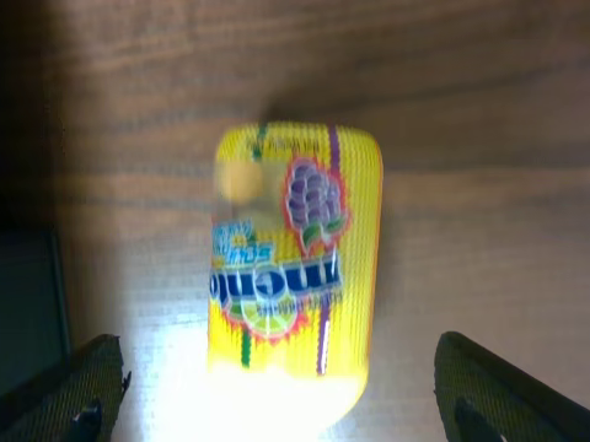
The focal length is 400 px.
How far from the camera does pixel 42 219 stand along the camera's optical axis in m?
0.18

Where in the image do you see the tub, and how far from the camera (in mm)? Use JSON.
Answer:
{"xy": [289, 399], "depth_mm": 119}

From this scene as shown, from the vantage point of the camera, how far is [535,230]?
6.36 inches

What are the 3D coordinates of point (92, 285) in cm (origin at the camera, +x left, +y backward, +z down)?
(9.4, -17.9, 3.0)

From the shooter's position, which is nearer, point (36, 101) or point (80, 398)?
point (80, 398)

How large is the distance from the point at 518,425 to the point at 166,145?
15.4cm

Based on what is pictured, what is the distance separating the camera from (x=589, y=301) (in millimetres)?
162

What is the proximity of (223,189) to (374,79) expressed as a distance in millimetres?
81

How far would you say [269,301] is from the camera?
11.4 centimetres

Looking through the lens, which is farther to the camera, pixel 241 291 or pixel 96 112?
pixel 96 112

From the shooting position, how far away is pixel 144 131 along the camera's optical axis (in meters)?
0.17

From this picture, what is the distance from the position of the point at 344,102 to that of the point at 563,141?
85mm

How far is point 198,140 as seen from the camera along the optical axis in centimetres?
16.9

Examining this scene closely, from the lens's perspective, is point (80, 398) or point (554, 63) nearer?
point (80, 398)

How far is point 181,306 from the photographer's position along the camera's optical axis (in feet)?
0.58

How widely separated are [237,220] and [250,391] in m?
0.05

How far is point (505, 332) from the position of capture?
0.17 metres

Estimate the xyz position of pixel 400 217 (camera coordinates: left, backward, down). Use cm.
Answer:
(-4.3, -16.5, -0.1)
